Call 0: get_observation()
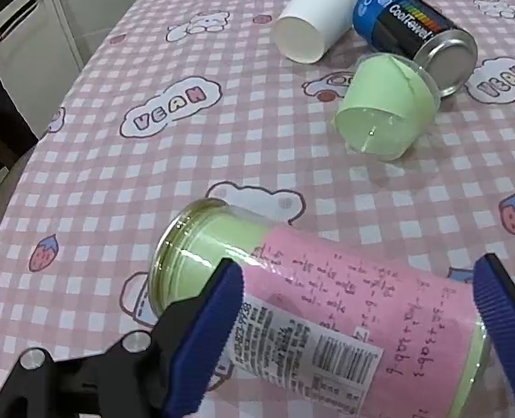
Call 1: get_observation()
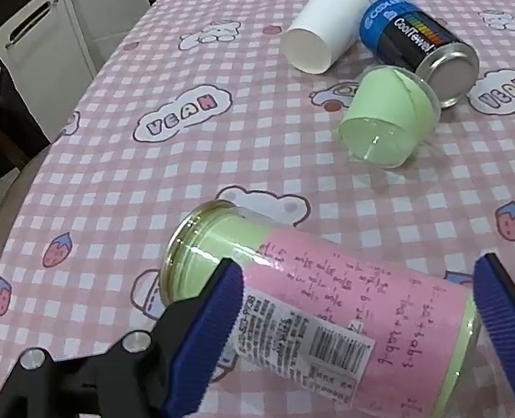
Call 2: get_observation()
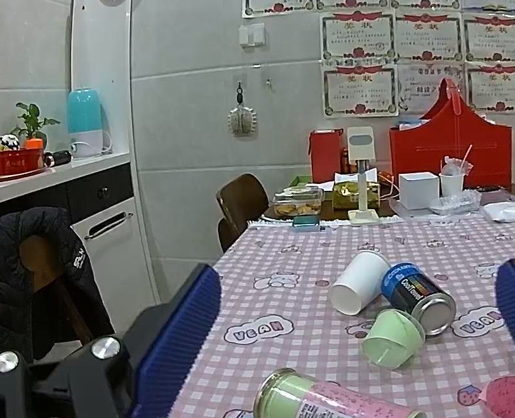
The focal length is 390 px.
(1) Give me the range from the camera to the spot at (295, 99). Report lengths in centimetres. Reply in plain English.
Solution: 141 cm or so.
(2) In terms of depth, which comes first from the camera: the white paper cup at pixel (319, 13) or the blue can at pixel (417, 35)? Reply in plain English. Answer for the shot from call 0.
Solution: The blue can.
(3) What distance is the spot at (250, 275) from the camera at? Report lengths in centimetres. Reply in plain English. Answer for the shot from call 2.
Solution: The camera is 70 cm from the spot at (250, 275).
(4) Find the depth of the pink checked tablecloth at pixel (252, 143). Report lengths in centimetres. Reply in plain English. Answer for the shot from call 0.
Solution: Roughly 28 cm from the viewpoint.
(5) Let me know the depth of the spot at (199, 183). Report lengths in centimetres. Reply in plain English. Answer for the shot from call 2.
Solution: It's roughly 160 cm from the lens.
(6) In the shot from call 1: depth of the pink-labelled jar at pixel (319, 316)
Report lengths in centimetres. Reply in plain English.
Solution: Somewhere near 14 cm.
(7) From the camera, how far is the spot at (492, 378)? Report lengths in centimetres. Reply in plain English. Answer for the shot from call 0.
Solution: I'd say 15 cm.
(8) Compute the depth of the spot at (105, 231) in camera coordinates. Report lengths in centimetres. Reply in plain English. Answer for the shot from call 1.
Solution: 27 cm from the camera.
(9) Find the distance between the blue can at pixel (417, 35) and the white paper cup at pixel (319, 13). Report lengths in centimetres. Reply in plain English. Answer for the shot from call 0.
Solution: Straight line: 10 cm.
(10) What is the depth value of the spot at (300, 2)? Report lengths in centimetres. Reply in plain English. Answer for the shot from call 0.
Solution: About 31 cm from the camera.
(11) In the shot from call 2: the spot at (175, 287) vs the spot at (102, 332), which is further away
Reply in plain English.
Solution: My answer is the spot at (175, 287).
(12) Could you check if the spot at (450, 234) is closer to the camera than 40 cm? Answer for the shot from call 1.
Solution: Yes
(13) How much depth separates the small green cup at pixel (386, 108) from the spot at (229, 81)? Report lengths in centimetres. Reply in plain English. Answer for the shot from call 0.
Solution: It's 13 cm farther away.
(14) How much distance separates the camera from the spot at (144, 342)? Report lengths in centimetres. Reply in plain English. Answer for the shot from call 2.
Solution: It's roughly 9 cm from the lens.
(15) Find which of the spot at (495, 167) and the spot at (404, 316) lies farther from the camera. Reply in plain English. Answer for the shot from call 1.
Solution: The more distant is the spot at (495, 167).
